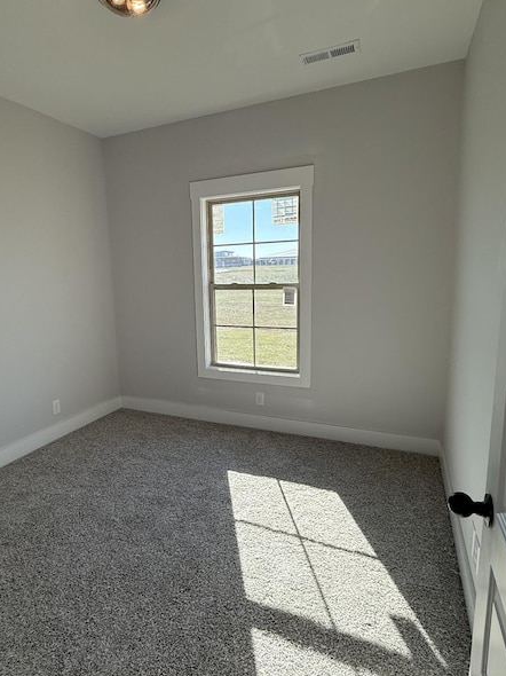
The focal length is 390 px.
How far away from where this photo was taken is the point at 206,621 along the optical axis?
1.58 metres

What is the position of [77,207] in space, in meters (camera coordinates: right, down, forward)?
(-1.58, -1.16, 3.29)

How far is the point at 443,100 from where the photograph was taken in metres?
2.59

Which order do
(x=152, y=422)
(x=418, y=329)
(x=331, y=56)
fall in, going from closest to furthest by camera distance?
(x=331, y=56) → (x=418, y=329) → (x=152, y=422)

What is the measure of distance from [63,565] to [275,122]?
3196 mm

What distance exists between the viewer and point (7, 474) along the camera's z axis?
8.62 ft

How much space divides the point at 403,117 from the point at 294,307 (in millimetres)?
1497

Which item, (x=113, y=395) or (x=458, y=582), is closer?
(x=458, y=582)

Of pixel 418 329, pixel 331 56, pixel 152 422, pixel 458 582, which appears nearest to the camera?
pixel 458 582

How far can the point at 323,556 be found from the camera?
1.98 meters

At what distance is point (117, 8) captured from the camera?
1700 millimetres

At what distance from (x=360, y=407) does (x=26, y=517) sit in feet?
7.95

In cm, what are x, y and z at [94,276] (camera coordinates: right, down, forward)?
(-152, -58, 354)

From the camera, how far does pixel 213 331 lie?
3.58 meters

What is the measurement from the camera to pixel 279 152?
3.01 meters

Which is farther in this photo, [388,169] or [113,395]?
[113,395]

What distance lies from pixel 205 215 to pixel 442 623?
304 cm

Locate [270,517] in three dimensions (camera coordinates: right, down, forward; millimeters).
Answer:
(86, 1026, 2258)

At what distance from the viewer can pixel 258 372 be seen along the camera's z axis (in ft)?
11.2

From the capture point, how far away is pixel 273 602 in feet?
5.55

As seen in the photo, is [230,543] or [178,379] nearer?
[230,543]

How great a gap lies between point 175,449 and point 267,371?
1.02 m

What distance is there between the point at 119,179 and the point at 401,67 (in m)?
2.41
